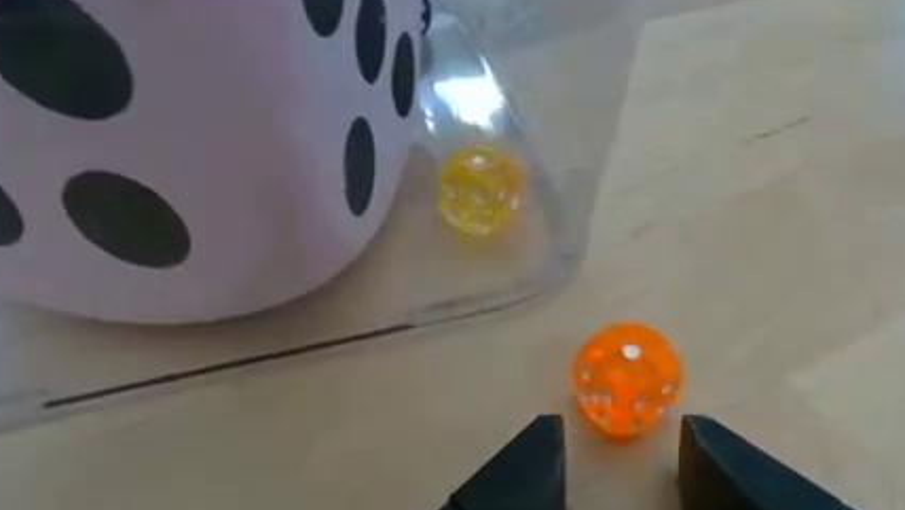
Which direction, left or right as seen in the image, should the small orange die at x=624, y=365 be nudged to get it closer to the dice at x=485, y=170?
left

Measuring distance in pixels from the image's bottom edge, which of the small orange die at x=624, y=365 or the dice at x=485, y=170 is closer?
the small orange die

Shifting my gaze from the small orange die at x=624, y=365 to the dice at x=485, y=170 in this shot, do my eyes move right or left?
left

